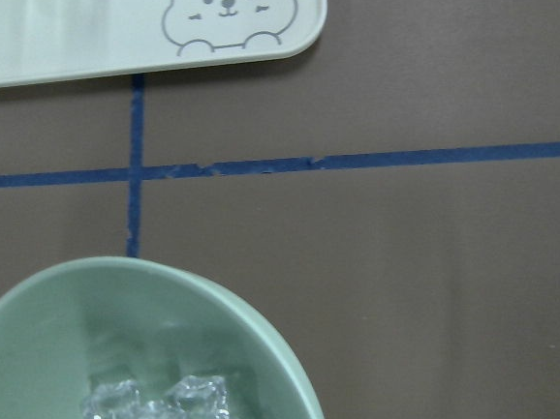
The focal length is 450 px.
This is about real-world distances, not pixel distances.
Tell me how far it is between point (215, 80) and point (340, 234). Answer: ~14.7 cm
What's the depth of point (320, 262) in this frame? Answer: ~30.5 cm
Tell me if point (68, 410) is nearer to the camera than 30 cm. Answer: yes
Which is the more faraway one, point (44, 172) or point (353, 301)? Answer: point (44, 172)
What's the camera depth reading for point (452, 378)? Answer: ~28.3 cm
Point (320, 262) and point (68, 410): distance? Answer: ~17.1 cm
